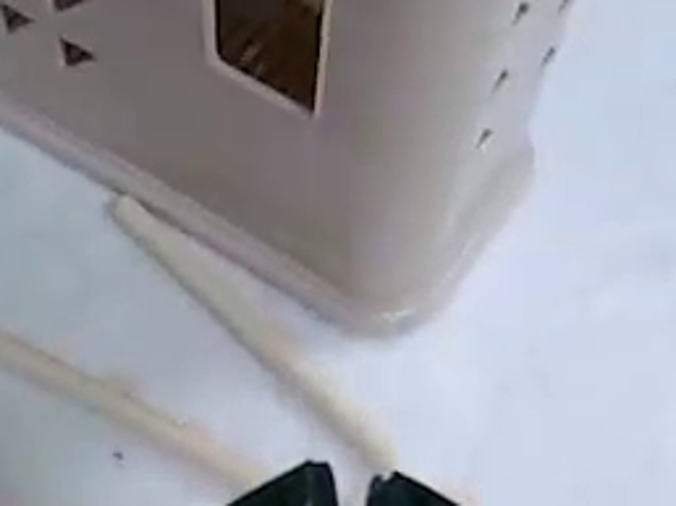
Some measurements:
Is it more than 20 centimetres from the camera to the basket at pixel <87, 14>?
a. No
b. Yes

b

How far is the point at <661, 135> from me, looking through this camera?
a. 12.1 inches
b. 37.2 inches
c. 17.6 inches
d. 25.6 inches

a

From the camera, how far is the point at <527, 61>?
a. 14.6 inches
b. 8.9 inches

b

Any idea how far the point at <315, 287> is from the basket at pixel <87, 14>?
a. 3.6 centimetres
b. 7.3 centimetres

b

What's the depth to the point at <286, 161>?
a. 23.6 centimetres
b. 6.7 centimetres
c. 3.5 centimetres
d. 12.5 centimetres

a

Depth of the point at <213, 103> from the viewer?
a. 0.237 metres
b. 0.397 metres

a

